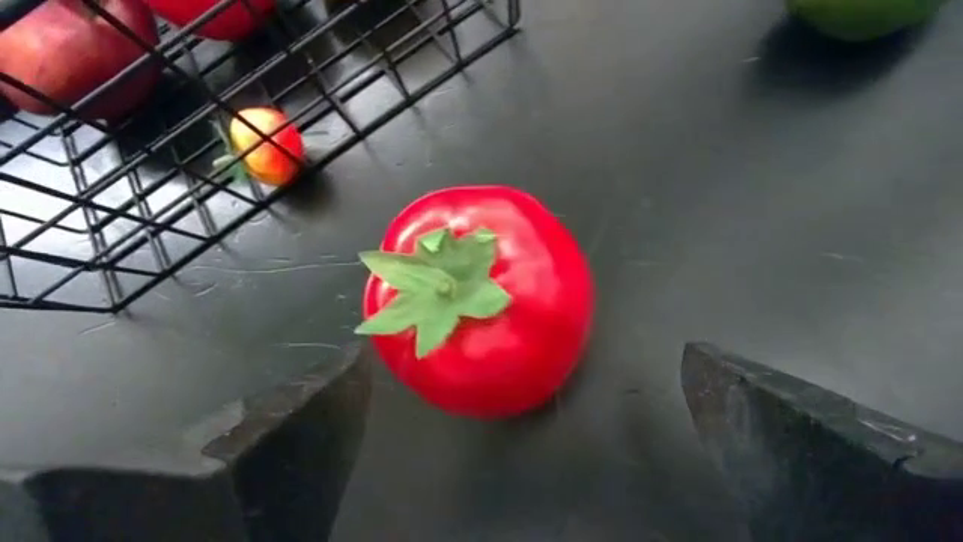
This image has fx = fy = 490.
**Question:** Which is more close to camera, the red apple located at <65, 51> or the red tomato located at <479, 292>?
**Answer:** the red tomato

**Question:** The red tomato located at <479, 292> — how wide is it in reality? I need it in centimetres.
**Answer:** about 6.7 centimetres

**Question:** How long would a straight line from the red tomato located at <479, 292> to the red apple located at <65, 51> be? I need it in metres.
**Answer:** about 0.231 metres

